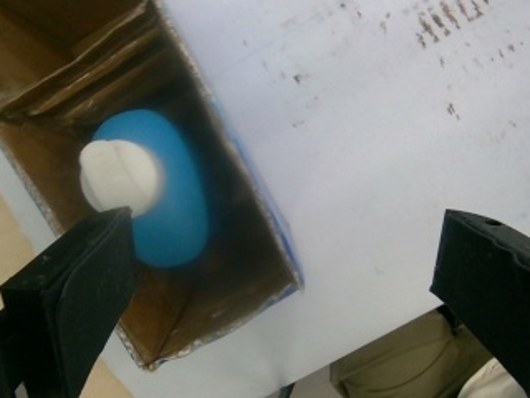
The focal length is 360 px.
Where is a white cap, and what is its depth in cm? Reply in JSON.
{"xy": [123, 179], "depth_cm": 14.3}
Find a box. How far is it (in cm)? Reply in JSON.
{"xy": [35, 67], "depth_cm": 24.6}
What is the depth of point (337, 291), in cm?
34.7
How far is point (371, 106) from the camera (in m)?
0.330
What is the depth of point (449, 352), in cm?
47.7
